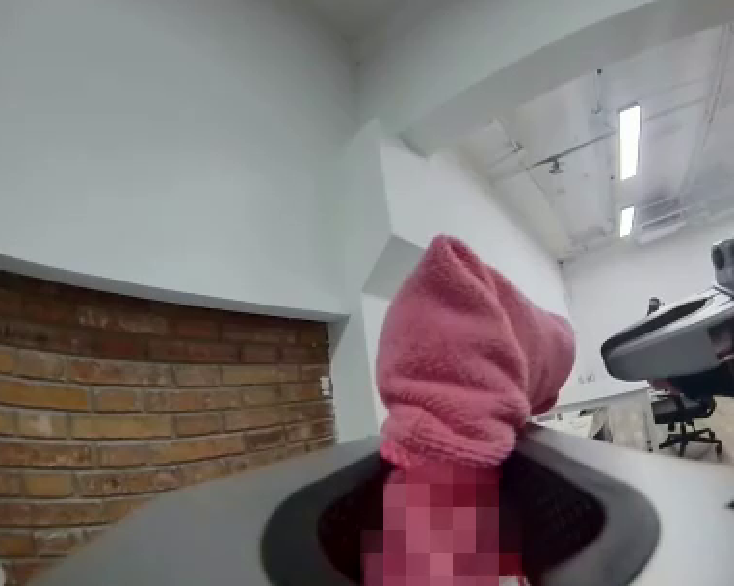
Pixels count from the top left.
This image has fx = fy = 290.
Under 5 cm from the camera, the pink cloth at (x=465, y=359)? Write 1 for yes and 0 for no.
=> 0
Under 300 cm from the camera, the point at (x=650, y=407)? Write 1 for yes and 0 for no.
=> 1
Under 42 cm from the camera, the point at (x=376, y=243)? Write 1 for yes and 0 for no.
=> 0
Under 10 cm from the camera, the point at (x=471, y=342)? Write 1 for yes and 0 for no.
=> 1
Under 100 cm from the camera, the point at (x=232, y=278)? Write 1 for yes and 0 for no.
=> 1
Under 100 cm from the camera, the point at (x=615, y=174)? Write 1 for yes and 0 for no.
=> 0
